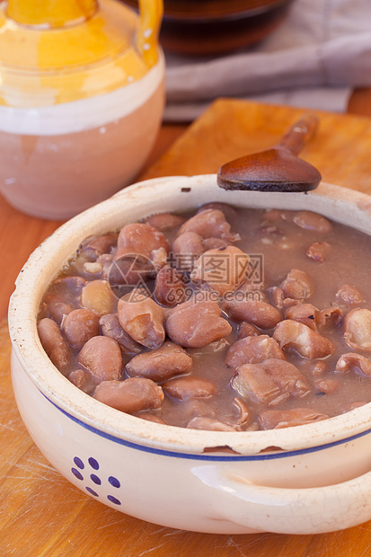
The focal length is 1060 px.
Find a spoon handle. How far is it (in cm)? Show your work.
Pixel: (299, 134)
Edge pixels: (285, 148), (316, 116)
Size in the image = √((316 - 285)² + (148 - 116)²) = 45 px
Real size ≈ 2.5 cm
Depth = focal length × real size / size in the image = 1060 × 2.5 / 45 = 58.9 cm
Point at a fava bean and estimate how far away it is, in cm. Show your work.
Pixel: (269, 382)
Edge pixels: (231, 381), (307, 383)
Size in the image = √((307 - 231)² + (383 - 381)²) = 76 px
Real size ≈ 3.1 cm
Depth = focal length × real size / size in the image = 1060 × 3.1 / 76 = 43.2 cm
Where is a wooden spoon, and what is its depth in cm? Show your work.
Pixel: (275, 164)
Edge pixels: (220, 187), (316, 128)
Size in the image = √((316 - 220)² + (187 - 128)²) = 113 px
Real size ≈ 5.4 cm
Depth = focal length × real size / size in the image = 1060 × 5.4 / 113 = 50.7 cm
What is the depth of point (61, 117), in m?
0.584
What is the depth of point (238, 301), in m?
0.467
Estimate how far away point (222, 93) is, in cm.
76.0
